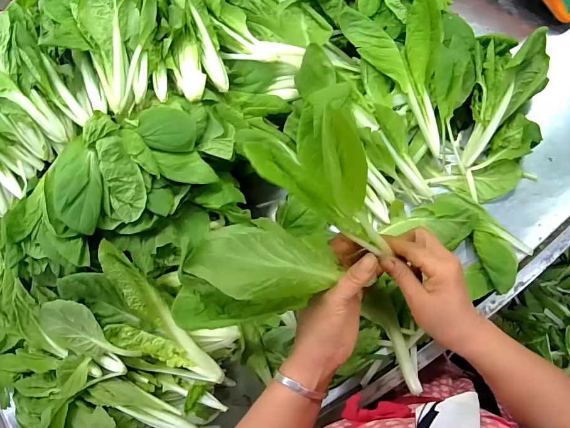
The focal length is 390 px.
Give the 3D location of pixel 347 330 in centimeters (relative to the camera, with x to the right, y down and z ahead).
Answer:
(5.8, 11.0, 34.9)

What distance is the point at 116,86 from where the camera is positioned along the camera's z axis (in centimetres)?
39.2

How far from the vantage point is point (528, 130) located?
0.429 meters

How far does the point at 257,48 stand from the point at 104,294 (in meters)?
0.343

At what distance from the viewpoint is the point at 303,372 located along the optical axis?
33.4 centimetres

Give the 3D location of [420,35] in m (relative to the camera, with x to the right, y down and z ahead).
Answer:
(0.167, -0.231, 0.434)

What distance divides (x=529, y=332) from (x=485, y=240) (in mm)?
338

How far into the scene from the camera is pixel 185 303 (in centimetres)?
31.9

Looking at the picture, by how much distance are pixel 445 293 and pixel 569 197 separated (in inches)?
10.88

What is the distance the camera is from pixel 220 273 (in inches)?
11.20

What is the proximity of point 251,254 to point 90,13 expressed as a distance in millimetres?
351

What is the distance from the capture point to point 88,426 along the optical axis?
0.363m

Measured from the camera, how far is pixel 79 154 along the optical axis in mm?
390

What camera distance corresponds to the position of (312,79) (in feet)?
1.425

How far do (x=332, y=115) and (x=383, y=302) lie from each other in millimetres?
241

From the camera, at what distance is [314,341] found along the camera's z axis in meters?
0.333

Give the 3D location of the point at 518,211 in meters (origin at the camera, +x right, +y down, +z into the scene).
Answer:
(0.302, -0.008, 0.435)
